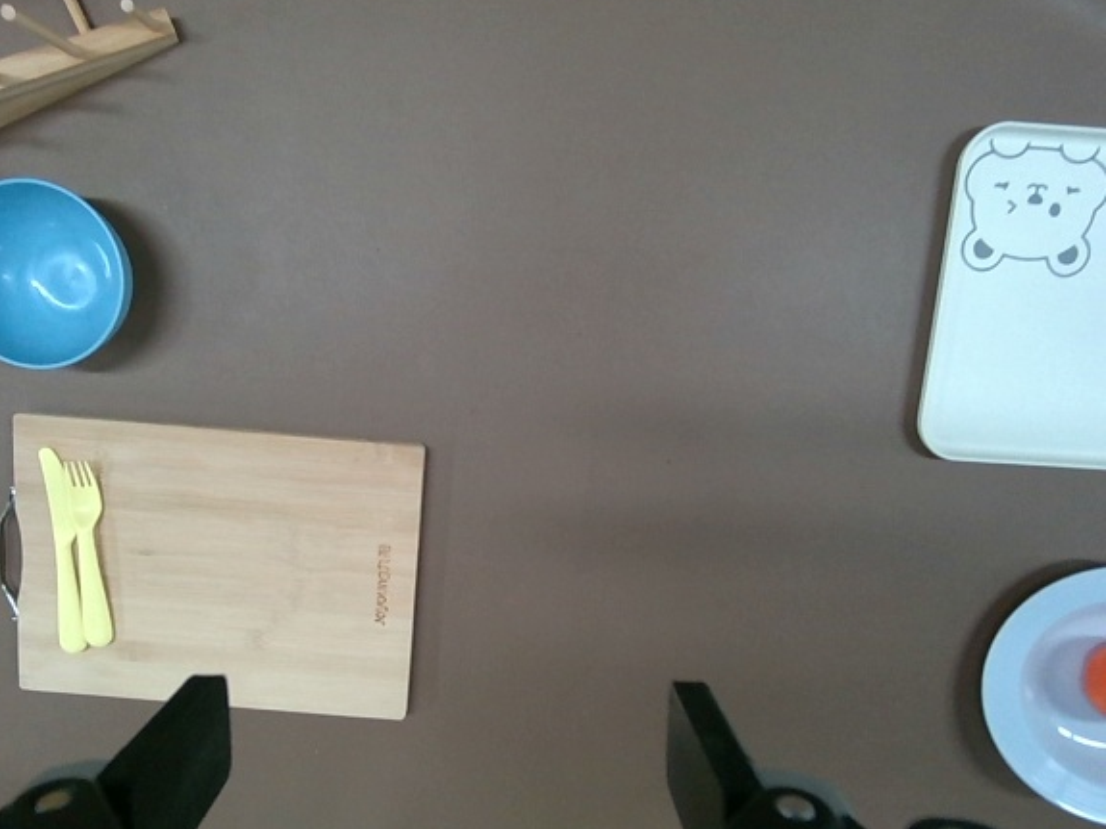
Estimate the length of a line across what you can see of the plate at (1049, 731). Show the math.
Actual span ≈ 18.8 cm
Edge pixels: (1043, 589), (1043, 797)
Span in pixels = 797 - 589 = 208 px
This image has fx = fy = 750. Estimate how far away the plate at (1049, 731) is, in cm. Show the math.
Depth = focal length · actual span / span in pixels = 750 · 18.8 / 208 = 67.8 cm
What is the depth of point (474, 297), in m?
0.59
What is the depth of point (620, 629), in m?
0.64
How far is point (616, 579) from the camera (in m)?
0.63
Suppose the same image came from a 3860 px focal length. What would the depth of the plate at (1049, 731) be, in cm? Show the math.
Depth = focal length · actual span / span in pixels = 3860 · 18.8 / 208 = 348.9 cm
